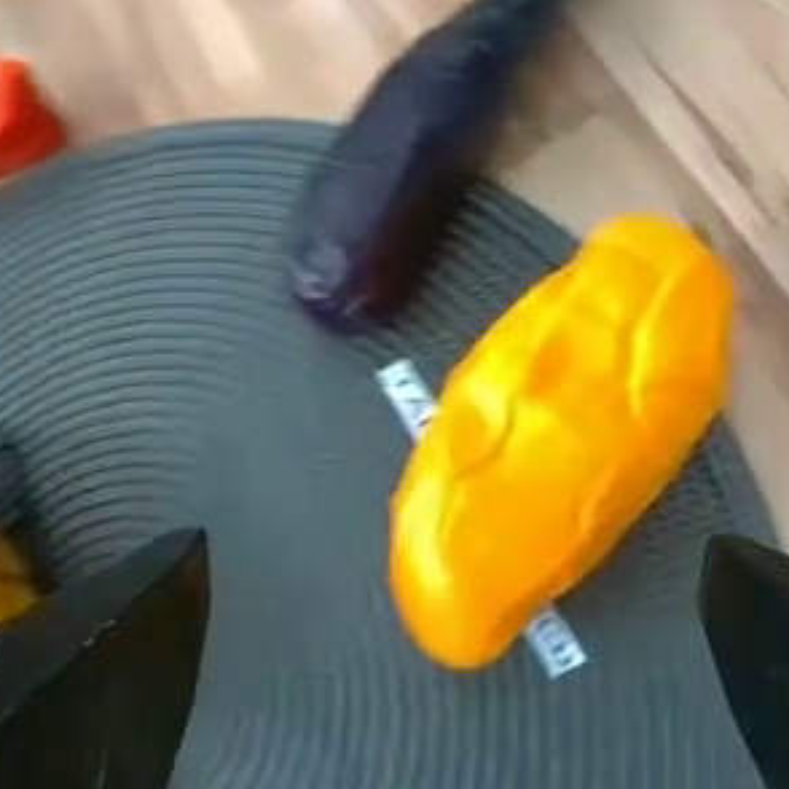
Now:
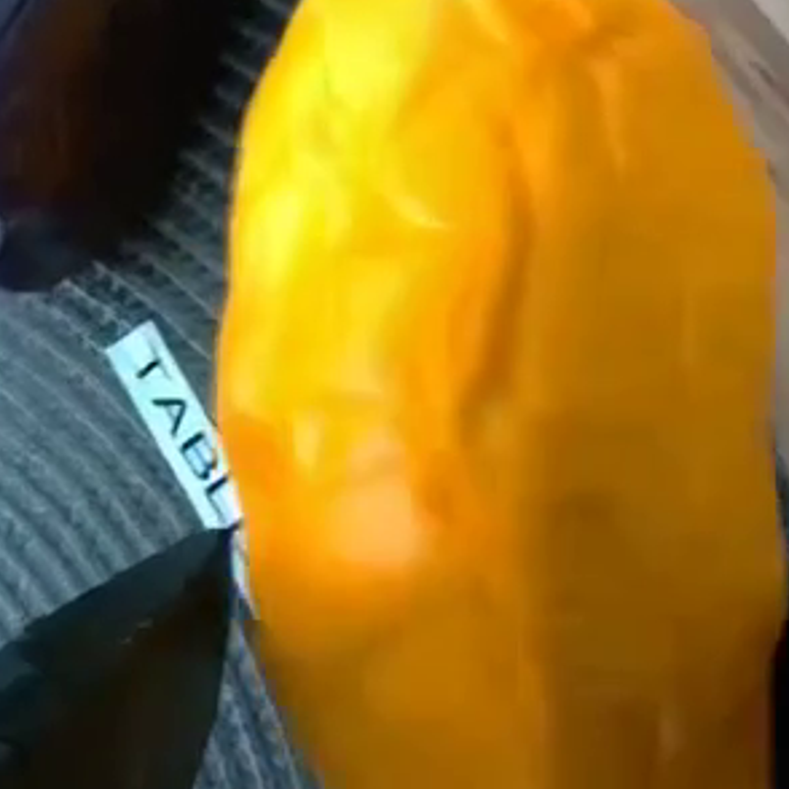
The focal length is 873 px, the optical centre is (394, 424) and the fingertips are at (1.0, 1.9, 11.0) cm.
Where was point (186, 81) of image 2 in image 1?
[431, 239]
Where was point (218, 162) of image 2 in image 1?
[445, 280]
